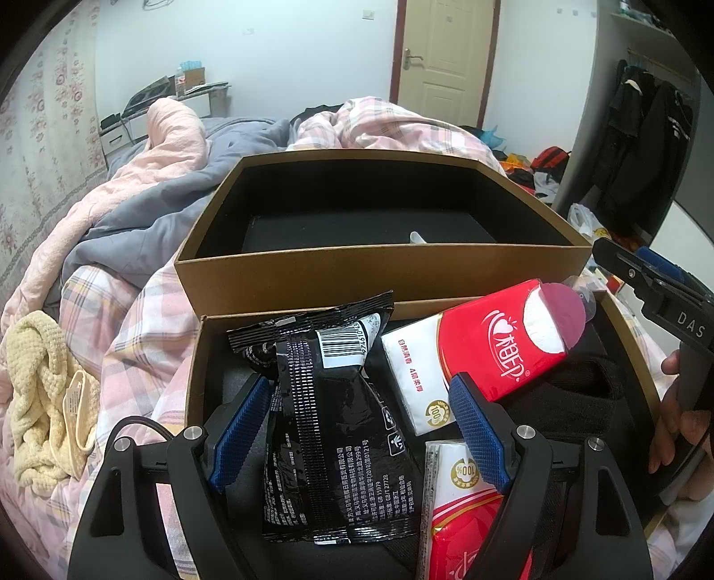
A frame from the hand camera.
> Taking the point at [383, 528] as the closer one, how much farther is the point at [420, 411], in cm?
About 2.9 cm.
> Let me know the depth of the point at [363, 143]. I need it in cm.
The camera is 45.7 cm from the point at [363, 143].
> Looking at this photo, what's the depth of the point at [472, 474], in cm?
Estimated at 8.4 cm.
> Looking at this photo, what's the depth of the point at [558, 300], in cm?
Approximately 12.5 cm.
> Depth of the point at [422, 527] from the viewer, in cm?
It's about 8.4 cm away.
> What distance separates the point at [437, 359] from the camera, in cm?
Estimated at 11.9 cm.
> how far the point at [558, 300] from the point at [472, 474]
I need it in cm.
About 10.4 cm, straight-line.
